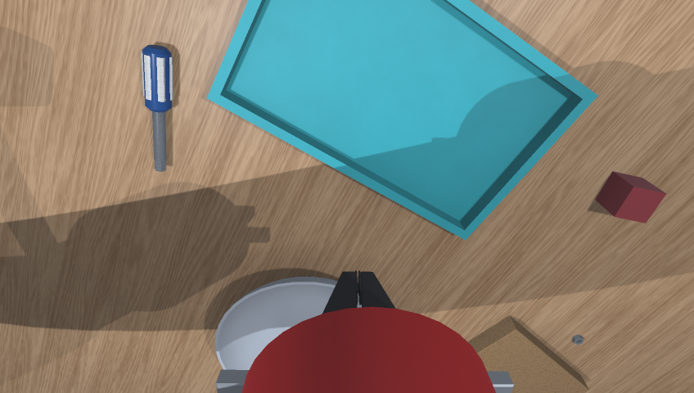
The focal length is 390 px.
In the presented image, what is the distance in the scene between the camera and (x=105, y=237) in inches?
14.91

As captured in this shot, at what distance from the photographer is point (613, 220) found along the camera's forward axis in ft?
1.187

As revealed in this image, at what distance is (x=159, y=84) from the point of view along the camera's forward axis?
287mm

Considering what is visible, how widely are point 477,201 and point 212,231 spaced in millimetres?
251

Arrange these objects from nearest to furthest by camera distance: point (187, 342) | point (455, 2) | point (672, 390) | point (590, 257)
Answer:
point (455, 2) < point (590, 257) < point (187, 342) < point (672, 390)

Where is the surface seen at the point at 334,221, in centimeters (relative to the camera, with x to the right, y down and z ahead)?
(-1.2, 2.4, 36.6)

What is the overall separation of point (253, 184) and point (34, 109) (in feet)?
0.606

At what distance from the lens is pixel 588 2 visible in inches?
10.81

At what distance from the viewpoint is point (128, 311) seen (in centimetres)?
42.6

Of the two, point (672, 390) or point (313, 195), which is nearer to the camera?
point (313, 195)

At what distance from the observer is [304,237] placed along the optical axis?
0.375 m

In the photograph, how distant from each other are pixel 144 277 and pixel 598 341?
504mm

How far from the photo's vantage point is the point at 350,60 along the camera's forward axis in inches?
11.54

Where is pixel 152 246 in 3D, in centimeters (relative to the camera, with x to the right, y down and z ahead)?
(-19.2, 4.9, 38.3)

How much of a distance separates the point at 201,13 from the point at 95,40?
0.086 meters

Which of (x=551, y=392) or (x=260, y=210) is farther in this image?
(x=551, y=392)

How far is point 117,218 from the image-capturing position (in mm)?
368
